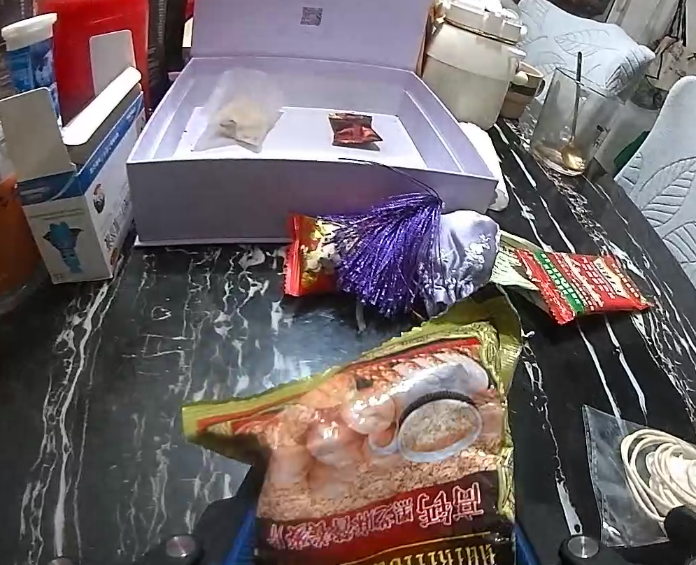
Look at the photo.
the spot at (x=267, y=36) distance to camera: 35.8 centimeters
distance the spot at (x=427, y=44) to the spot at (x=113, y=347): 40.5 centimeters
which farther the spot at (x=427, y=44) vs the spot at (x=171, y=303): the spot at (x=427, y=44)
depth excess of the spot at (x=113, y=347) over the spot at (x=436, y=503): 11.8 centimeters
the spot at (x=171, y=303) distance from the spot at (x=436, y=503): 18.4 centimeters
the spot at (x=567, y=317)/the spot at (x=295, y=116) closer to camera: the spot at (x=567, y=317)
range the spot at (x=567, y=317) to the spot at (x=267, y=36): 35.3 centimeters
